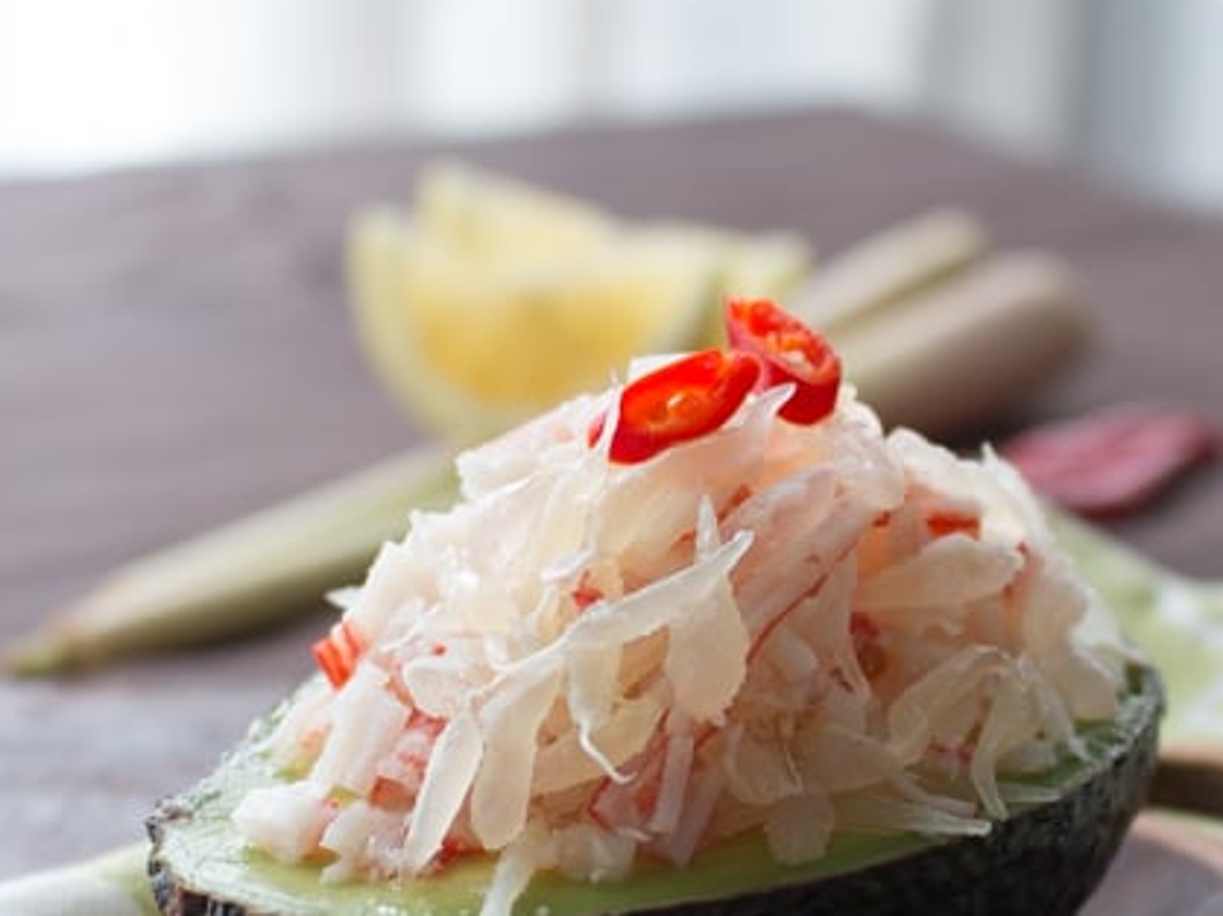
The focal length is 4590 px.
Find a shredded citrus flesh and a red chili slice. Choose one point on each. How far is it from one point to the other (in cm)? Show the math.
Shredded citrus flesh: at (691, 659), depth: about 46.2 cm
Red chili slice: at (680, 402), depth: about 47.1 cm
Offset across the image: about 2.7 cm
Depth offset = 47.1 - 46.2 = 0.9 cm
Straight-line distance = sqrt(offset across the image^2 + depth offset^2) = sqrt(2.7^2 + 0.9^2) = 2.8 cm
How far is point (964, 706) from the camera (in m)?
0.479
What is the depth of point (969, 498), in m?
0.498
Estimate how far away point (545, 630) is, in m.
0.471
